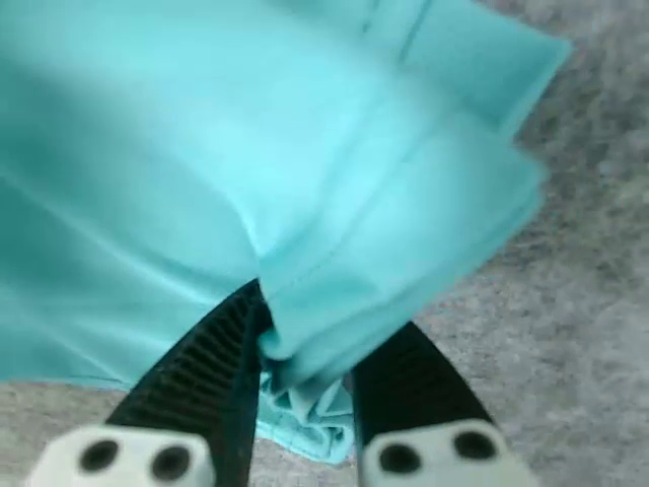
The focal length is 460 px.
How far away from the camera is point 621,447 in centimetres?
15.4

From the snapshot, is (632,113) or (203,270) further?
(203,270)

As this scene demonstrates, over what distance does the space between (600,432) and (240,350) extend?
0.414ft

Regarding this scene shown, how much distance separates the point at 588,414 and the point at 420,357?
0.275 feet

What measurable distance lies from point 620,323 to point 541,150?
0.057m

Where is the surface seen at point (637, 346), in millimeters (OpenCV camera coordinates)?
(83, 29, 120)

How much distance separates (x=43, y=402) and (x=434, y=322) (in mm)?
157

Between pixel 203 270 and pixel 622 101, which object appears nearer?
pixel 622 101

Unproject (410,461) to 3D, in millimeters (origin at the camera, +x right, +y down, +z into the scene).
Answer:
(15, 36, 75)

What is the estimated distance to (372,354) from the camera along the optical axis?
9.9 centimetres

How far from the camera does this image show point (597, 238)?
0.100 meters

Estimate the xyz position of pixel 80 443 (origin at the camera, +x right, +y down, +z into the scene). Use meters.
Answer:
(-0.038, 0.033, 0.073)

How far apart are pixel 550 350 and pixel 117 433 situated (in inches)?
4.24

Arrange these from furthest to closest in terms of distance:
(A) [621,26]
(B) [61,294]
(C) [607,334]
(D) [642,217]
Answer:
(B) [61,294]
(C) [607,334]
(D) [642,217]
(A) [621,26]

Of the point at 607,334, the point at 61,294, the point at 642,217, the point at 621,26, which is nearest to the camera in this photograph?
the point at 621,26

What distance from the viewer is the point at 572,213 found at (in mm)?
97

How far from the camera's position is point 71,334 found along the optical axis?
149 millimetres

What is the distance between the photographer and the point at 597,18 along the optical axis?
0.073 meters

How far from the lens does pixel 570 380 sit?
0.133 metres

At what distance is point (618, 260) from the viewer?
10.3 centimetres

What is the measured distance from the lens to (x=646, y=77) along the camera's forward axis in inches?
3.07

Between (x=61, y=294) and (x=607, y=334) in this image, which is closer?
(x=607, y=334)

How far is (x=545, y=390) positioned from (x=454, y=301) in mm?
48
